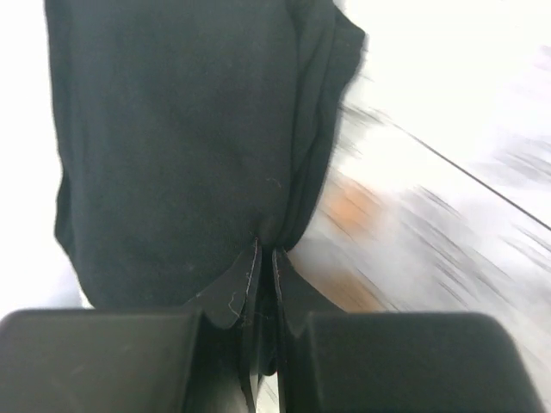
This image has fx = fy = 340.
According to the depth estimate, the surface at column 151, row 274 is 0.186 m from the camera.
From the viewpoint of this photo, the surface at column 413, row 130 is 0.106 m away.
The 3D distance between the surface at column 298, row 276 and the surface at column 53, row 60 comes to 0.219 m.
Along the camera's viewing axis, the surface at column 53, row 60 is 0.215 m out.
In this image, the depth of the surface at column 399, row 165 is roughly 0.110 m.
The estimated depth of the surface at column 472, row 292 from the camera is 0.101 m.
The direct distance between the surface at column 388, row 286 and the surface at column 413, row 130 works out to 0.054 m.
